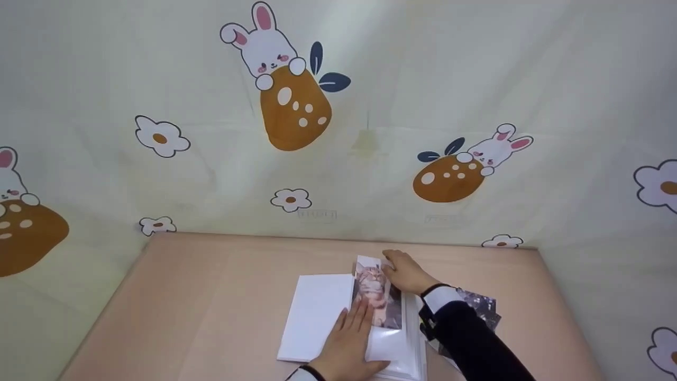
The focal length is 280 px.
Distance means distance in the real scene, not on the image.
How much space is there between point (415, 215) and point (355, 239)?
17.4 centimetres

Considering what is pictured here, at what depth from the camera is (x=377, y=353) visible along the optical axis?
49.1 cm

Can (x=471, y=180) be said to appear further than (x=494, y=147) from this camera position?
Yes

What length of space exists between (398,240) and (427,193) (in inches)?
7.41

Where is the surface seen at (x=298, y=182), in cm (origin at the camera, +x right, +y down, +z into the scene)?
(-9.1, -1.2, 56.4)

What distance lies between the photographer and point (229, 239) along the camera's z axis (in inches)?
27.72

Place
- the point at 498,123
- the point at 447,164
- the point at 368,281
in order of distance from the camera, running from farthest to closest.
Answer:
the point at 368,281 > the point at 447,164 > the point at 498,123

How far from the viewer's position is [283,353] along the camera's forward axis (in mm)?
526

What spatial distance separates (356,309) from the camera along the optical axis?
538 mm

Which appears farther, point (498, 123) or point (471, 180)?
point (471, 180)

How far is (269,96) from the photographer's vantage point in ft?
1.391

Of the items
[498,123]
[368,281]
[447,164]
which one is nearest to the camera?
[498,123]

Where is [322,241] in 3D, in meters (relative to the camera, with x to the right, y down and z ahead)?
(-0.052, 0.136, 0.714)

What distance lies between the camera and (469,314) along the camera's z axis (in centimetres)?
42.1

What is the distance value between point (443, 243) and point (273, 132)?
50.8 centimetres

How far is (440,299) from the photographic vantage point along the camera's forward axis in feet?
1.465

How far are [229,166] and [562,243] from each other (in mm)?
718

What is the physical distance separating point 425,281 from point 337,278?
0.226m

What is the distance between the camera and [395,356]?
1.619 feet

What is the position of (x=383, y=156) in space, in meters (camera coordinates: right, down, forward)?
(0.073, -0.058, 0.499)

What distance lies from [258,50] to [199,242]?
0.518 m

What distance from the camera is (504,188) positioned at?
539 millimetres

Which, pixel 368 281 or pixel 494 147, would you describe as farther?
pixel 368 281
